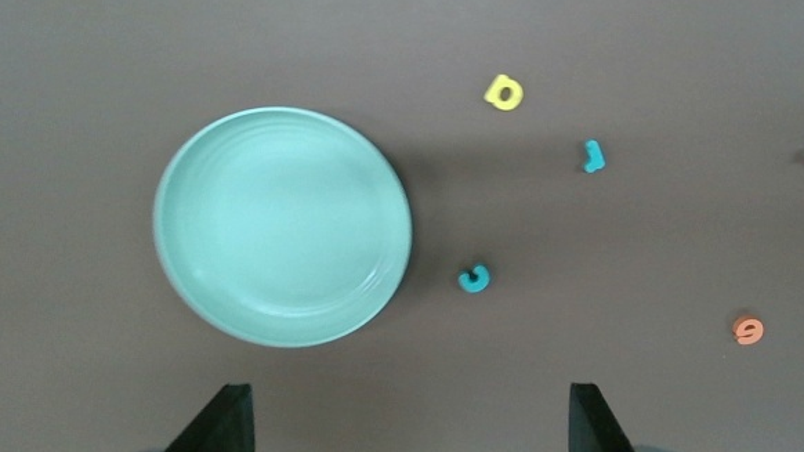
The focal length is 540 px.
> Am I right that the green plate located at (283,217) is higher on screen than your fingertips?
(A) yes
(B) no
(A)
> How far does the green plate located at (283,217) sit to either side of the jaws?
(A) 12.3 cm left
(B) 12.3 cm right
(A)
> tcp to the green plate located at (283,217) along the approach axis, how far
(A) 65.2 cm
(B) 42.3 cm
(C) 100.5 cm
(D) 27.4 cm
(D)
